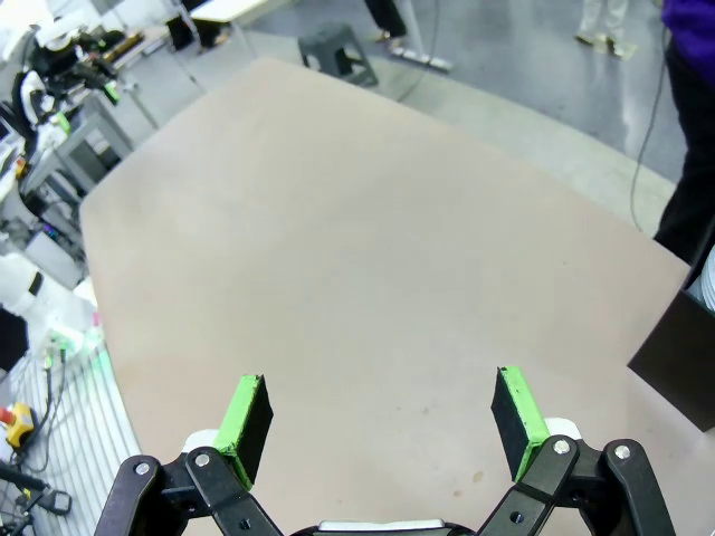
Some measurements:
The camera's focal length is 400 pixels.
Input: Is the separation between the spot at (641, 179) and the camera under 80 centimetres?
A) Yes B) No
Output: B
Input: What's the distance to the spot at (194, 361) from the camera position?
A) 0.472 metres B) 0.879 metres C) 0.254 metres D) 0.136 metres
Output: A
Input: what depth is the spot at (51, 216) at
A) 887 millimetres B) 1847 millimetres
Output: B
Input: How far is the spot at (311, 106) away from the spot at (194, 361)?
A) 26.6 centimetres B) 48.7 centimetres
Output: B
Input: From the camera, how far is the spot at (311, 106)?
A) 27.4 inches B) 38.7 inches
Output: A
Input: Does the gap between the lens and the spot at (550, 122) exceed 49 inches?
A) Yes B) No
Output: A
